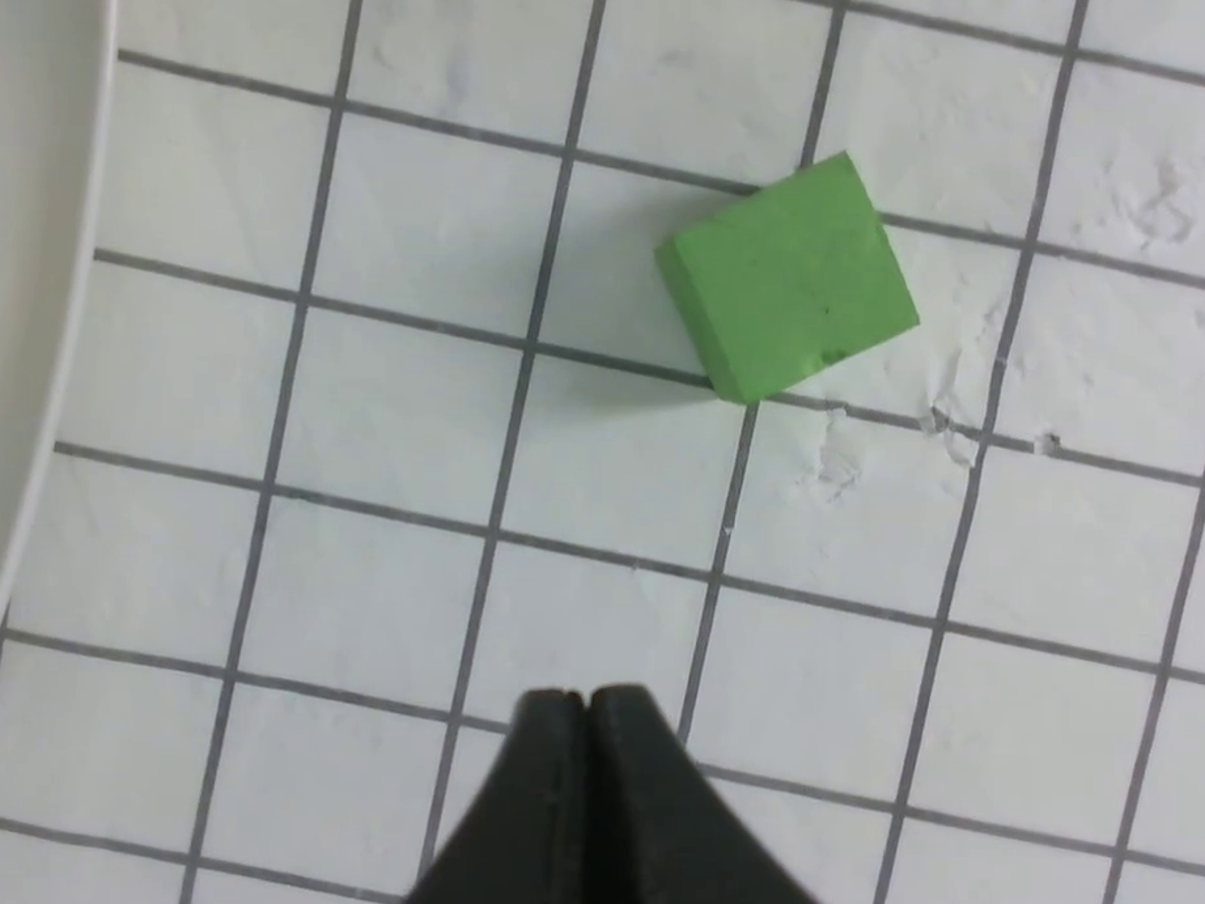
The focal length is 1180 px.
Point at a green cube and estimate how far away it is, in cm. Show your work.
Position in the image: (784, 278)
Edge pixels: (747, 199), (827, 367)
Apparent span = sqrt((827 - 747)**2 + (367 - 199)**2) = 186 px
Actual span ~ 3.3 cm
Distance from the camera = focal length * actual span / apparent span = 1180 * 3.3 / 186 = 20.9 cm
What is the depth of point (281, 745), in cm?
25.2
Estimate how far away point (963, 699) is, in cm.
25.1
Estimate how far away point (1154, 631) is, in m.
0.250
